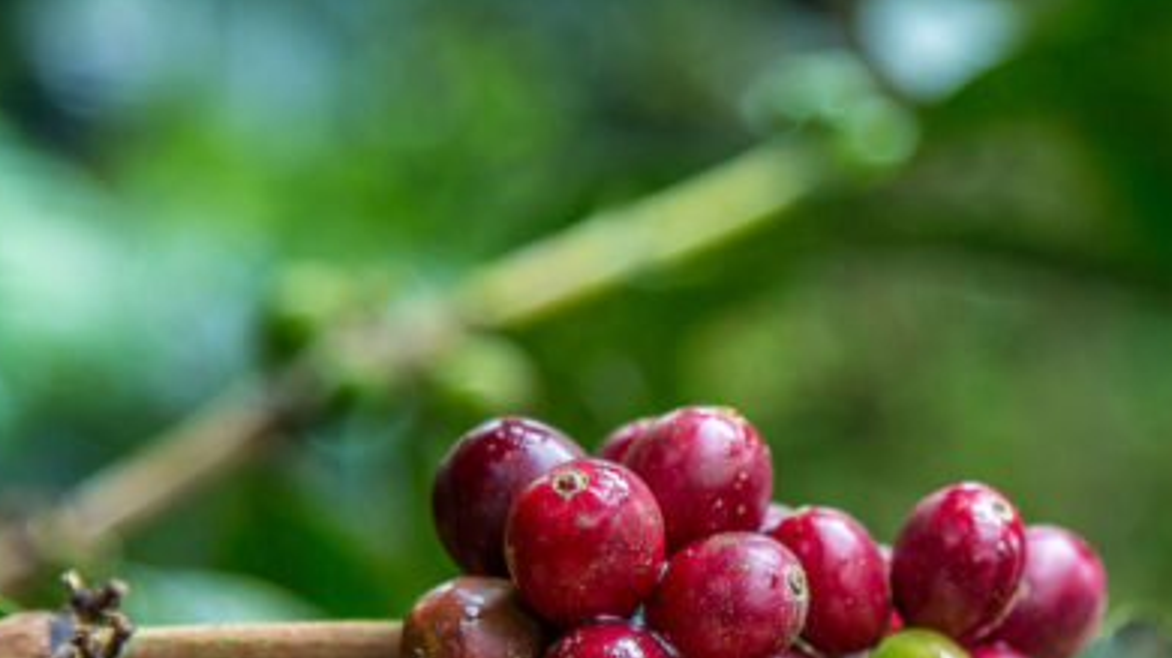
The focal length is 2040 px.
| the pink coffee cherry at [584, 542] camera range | 0.18 metres |
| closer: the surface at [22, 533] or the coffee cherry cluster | The coffee cherry cluster |
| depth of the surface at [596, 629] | 0.18 metres |
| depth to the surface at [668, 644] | 0.19 metres |
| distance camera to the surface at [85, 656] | 0.19 metres |
